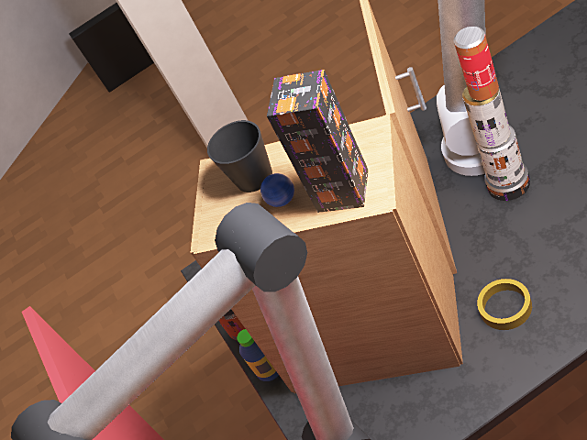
Operator: Farther one, the bottle at pixel (x=255, y=357) or the ball at pixel (x=277, y=190)?
Robot: The bottle.
Operator: From the camera, how far is the cup at pixel (x=235, y=148)?
Robot: ~150 centimetres.
Operator: Quick one: depth of the can at pixel (x=503, y=161)?
Robot: ~180 centimetres.
Operator: Estimate the distance from the camera to the point at (x=64, y=129).
Robot: ~396 centimetres.
